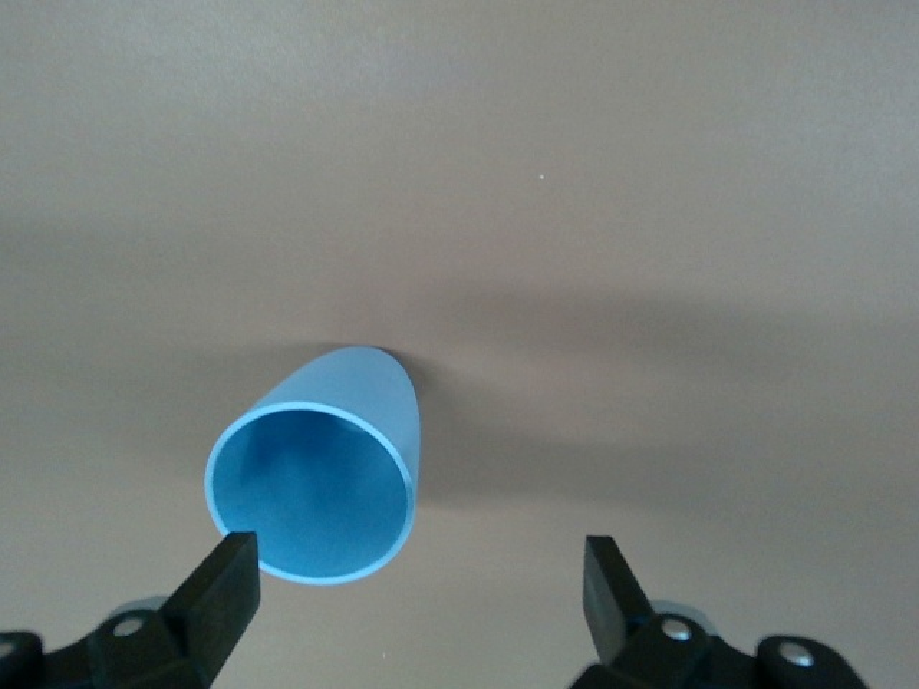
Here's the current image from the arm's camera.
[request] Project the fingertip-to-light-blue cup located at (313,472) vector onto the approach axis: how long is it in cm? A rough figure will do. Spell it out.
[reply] Ten centimetres.
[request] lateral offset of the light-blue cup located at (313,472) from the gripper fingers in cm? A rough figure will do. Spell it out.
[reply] Left: six centimetres.
